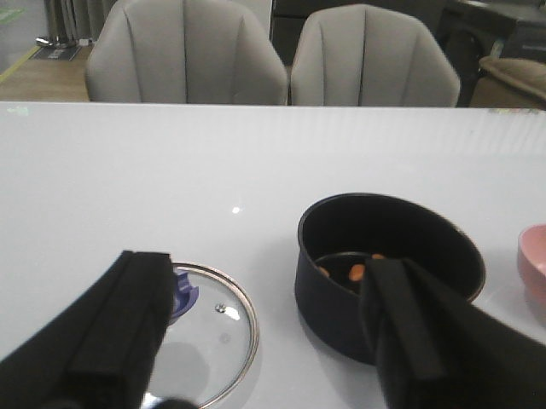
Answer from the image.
Operator: Estimate the distance between the camera and the spot at pixel (243, 251). (Unit: cm)
Robot: 49.7
Operator: From the camera, how far is the spot at pixel (400, 123) in cm?
Robot: 87.9
Operator: Which is farther away in this picture, the spot at pixel (412, 163) or the spot at pixel (210, 75)?
Robot: spot at pixel (210, 75)
